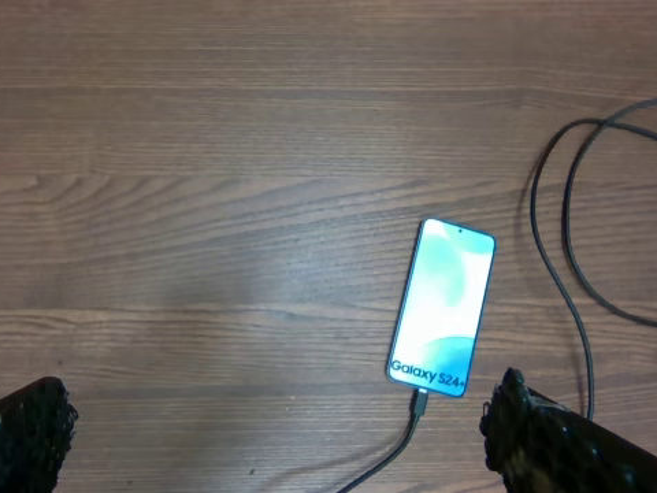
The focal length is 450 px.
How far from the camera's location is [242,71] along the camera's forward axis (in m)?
0.437

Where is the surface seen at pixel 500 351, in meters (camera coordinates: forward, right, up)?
(0.441, 0.163, -0.100)

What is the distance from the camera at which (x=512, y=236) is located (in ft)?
1.510

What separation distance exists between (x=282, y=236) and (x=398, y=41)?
241mm

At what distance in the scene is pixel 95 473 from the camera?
1.183 feet

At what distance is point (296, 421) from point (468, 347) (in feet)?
0.568

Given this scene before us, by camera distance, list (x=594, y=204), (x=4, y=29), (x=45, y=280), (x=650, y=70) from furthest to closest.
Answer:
(x=650, y=70) > (x=594, y=204) > (x=4, y=29) > (x=45, y=280)

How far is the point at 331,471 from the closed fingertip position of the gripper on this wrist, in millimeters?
345

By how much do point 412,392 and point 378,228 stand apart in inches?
6.16

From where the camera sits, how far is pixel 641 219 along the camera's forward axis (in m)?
0.489

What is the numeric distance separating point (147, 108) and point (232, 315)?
21.5 cm

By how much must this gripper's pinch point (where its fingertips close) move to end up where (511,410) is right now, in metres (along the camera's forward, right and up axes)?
(0.001, 0.048, 0.000)

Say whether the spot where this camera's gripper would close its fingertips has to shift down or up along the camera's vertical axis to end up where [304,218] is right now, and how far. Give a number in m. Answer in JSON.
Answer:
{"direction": "up", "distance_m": 0.061}

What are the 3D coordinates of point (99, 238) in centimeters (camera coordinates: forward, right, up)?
(38.9, -21.0, 0.7)

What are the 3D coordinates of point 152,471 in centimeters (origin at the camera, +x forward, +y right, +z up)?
(36.9, -15.2, -19.5)

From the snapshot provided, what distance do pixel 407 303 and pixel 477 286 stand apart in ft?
0.231

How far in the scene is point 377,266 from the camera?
1.414 feet

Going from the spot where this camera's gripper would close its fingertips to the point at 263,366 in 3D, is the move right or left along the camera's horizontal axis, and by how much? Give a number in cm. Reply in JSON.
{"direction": "left", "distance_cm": 5.0}

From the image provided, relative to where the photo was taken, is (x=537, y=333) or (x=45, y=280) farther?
(x=537, y=333)

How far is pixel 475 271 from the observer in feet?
1.441

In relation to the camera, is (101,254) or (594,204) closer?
(101,254)

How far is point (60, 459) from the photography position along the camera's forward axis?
0.292ft

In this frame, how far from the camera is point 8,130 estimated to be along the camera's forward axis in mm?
388

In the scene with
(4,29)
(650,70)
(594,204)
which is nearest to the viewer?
(4,29)

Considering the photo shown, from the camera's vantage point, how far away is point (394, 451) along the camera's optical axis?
40.6 centimetres

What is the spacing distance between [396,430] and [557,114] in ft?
1.196

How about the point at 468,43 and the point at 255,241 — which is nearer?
the point at 255,241
